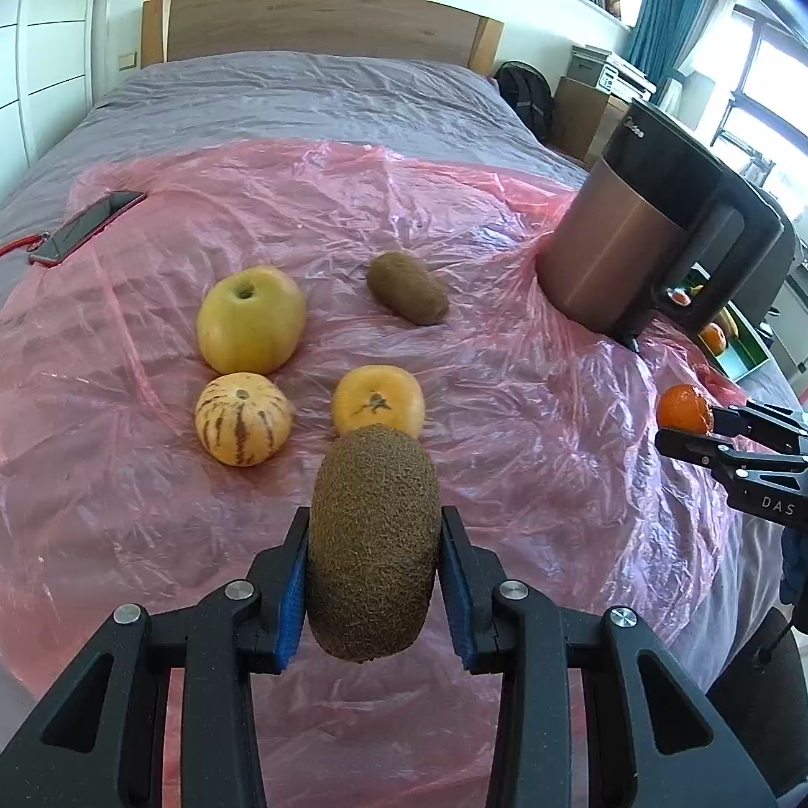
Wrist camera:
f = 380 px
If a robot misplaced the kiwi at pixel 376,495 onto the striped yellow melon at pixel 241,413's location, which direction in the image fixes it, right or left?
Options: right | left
right
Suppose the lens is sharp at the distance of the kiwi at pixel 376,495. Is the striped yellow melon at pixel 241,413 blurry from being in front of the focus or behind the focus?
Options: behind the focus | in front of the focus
behind the focus
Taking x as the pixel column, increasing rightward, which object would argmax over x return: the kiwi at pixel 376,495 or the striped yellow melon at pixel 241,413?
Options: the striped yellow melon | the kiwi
the kiwi
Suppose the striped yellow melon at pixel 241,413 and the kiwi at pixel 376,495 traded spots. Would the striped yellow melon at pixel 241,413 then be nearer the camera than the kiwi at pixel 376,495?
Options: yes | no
yes
